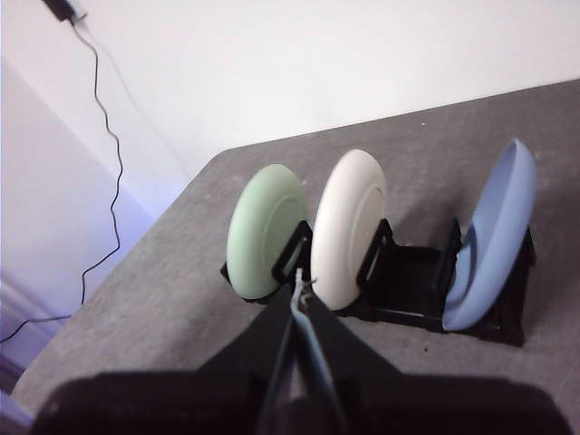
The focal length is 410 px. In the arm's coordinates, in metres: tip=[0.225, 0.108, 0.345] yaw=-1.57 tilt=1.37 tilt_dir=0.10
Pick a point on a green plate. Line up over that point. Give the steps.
Green plate: at (270, 207)
Where the gripper would land: below the image
Error right in the image ≈ -0.111 m
Error up in the image ≈ 0.354 m
Image right, in the arm's axes = (cos(yaw), sin(yaw)) = (cos(-1.57), sin(-1.57)) = (0.001, -1.000)
Image up, in the arm's axes = (-sin(yaw), cos(yaw)) = (1.000, 0.001)
Move = error right × image right + error up × image up = -0.111 × (0.001, -1.000) + 0.354 × (1.000, 0.001) = (0.354, 0.111) m
New position = tip + move = (0.225, 0.108) + (0.354, 0.111) = (0.579, 0.219) m
Length of the move = √(0.354² + 0.111²) = 0.371 m
Lined up before the move (within 0.02 m)? 0.371 ≥ 0.02, so no
